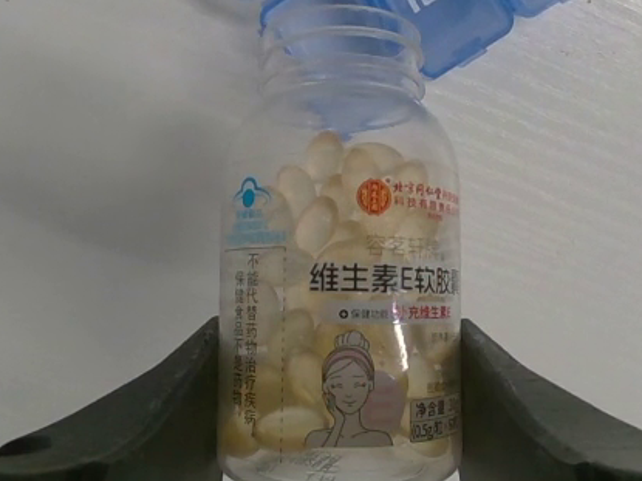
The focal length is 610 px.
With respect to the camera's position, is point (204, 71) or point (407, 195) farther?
point (204, 71)

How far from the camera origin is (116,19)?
0.576ft

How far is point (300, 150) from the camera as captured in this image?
4.44 inches

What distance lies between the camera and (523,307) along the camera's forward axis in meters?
0.20

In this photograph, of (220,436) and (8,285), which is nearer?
(220,436)

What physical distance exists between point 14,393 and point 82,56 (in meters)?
0.12

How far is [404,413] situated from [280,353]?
0.02 metres

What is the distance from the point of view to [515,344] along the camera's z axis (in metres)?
0.20

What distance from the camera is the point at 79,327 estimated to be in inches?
8.11

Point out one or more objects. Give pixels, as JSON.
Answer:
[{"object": "clear bottle", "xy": [341, 285]}]

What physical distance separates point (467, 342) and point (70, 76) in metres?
0.14

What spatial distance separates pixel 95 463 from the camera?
0.215 feet

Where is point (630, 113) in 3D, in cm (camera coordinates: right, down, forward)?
(9.2, -3.8, 17.6)

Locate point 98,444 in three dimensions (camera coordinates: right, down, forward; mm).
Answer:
(-28, 26, 76)

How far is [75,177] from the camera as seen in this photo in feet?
0.62

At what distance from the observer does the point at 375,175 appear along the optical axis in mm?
110

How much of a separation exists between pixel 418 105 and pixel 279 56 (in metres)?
0.03

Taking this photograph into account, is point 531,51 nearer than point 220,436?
No
